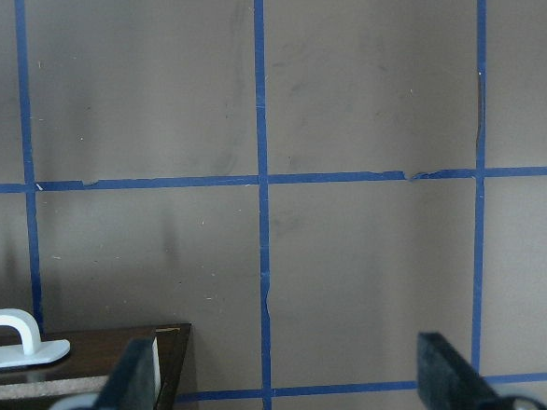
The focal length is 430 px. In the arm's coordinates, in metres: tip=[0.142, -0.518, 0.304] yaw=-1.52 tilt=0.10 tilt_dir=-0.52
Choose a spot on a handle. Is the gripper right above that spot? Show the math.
Handle: pixel (21, 321)
Where the gripper would land: (249, 235)
Error right in the picture ~ -0.185 m
Error up in the picture ~ -0.045 m
Picture right, in the arm's axes = (cos(yaw), sin(yaw)) = (cos(-1.52), sin(-1.52)) = (0.051, -0.999)
Picture up, in the arm's axes = (-sin(yaw), cos(yaw)) = (0.999, 0.051)
Move = error right * picture right + error up * picture up = -0.185 * (0.051, -0.999) + (-0.045) * (0.999, 0.051) = (-0.054, 0.183) m
New position = tip + move = (0.142, -0.518) + (-0.054, 0.183) = (0.088, -0.335) m
Length of the move = sqrt((-0.054)**2 + 0.183**2) = 0.191 m
Lined up (within 0.02 m)? 0.191 >= 0.02, so no
